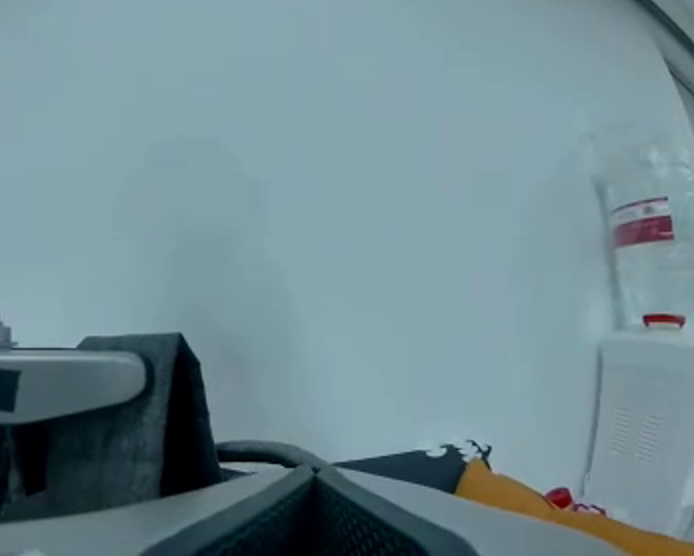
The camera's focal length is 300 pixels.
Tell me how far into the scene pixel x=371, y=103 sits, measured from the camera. 60.4 cm.
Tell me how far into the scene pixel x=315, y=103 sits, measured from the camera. 57.8 cm.
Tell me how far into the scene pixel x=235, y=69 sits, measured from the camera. 55.4 cm.
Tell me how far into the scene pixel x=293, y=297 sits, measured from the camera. 52.5 cm.
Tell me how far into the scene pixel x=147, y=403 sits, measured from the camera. 11.2 cm.
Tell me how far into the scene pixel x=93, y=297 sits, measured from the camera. 44.7 cm.
